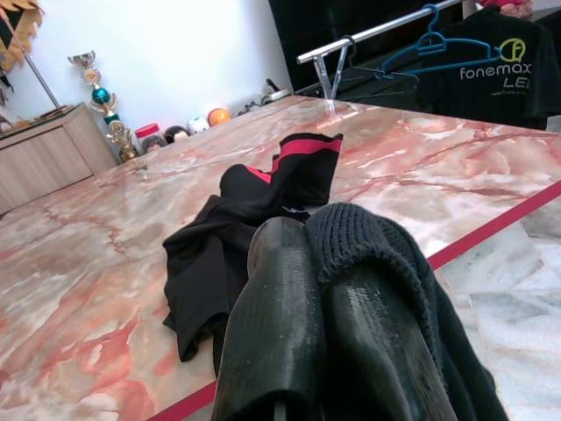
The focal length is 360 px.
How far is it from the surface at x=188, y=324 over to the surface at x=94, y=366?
roughly 0.106 m
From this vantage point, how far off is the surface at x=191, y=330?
roughly 0.282 m
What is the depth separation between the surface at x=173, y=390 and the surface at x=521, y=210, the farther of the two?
roughly 0.068 m
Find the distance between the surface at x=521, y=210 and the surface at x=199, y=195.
roughly 0.452 m
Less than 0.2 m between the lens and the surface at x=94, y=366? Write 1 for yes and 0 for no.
0
